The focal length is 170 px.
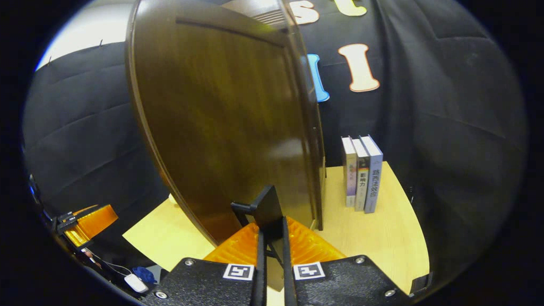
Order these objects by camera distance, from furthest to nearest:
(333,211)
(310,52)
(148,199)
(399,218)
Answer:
(148,199)
(310,52)
(333,211)
(399,218)

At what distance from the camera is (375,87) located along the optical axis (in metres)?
0.72

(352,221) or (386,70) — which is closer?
(352,221)

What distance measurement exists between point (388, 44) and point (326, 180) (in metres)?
0.91

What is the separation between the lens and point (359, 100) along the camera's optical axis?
78.7 cm

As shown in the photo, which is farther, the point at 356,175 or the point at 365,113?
the point at 365,113

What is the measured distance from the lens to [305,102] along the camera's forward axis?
314 mm

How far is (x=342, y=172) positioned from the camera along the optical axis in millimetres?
769

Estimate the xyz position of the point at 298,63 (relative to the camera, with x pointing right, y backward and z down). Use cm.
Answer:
(5.1, -28.0, -19.4)

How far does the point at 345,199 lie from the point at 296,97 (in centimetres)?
44.1

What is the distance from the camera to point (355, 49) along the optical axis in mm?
667

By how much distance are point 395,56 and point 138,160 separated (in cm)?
189.2

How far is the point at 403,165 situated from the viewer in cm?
74.8

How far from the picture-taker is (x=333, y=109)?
2.801 feet

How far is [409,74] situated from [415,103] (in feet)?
0.58

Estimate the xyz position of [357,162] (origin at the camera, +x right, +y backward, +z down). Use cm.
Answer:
(24.6, -44.5, 3.4)

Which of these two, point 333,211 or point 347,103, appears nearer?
point 333,211

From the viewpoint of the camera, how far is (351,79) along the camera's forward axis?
75.2 centimetres

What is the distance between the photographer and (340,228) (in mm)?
455

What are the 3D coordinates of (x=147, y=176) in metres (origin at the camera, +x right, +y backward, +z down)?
(-1.018, -1.105, 0.234)

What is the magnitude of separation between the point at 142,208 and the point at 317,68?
168.3 centimetres

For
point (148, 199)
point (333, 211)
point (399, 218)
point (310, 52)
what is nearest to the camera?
point (399, 218)

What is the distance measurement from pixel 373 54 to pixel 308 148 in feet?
2.64
